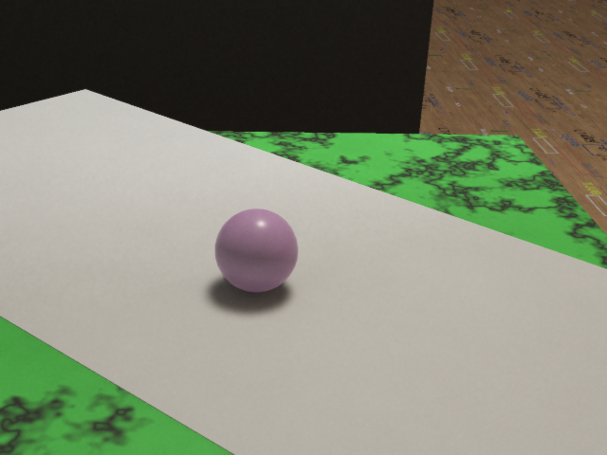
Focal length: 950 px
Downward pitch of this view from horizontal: 25°
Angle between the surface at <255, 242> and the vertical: 38°
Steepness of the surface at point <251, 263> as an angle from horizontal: 80°
